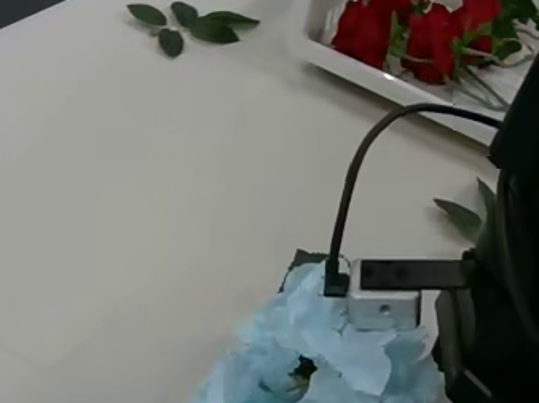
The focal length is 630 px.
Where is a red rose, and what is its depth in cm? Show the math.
Location: (361, 31)
Edge pixels: (338, 23), (388, 39)
Size in pixels = √((388 - 338)² + (39 - 23)²) = 52 px
Actual size ≈ 5.8 cm
Distance from the camera = focal length × actual size / size in pixels = 630 × 5.8 / 52 = 70.3 cm
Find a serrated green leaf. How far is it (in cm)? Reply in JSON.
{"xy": [464, 222], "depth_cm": 60.3}
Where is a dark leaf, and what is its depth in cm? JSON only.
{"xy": [142, 13], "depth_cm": 69.2}
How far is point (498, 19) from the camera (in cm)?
75.8
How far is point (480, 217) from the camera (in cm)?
63.1
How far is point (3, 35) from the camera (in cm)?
62.3
